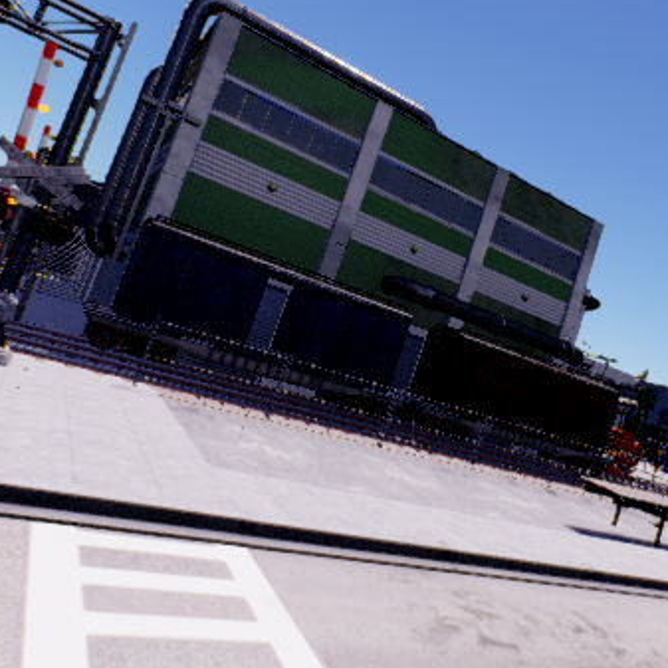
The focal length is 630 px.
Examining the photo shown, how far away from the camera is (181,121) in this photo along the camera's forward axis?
2781 centimetres

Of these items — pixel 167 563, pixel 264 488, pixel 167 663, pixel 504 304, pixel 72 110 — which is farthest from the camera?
pixel 504 304

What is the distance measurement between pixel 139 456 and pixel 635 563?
1205 cm

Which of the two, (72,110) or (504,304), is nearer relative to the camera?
(72,110)

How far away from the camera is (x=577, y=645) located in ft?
32.1

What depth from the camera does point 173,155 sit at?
2789 cm

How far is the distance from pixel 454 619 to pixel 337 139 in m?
25.4

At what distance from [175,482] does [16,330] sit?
13881mm

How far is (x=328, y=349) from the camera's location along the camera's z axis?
26.3 m

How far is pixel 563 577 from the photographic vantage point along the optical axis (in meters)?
13.1

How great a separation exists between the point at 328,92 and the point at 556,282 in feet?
57.5

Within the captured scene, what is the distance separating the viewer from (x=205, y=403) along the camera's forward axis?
20.2 meters

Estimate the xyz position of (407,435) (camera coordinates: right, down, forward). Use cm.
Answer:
(320, 410, 2640)

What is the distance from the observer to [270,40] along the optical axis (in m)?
28.7

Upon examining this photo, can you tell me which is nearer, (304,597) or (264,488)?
(304,597)

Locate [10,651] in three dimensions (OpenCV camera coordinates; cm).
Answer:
(-268, 267, 614)

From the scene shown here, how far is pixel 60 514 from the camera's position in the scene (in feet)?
30.2

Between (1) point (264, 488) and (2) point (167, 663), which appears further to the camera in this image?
(1) point (264, 488)

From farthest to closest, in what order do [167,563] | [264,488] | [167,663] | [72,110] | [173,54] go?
[173,54], [72,110], [264,488], [167,563], [167,663]

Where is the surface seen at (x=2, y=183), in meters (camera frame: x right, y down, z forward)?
(-7.40, -3.53, 15.68)

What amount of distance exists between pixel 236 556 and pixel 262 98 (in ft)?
79.0

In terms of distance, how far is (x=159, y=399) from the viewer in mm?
18597

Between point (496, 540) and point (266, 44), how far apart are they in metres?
24.1
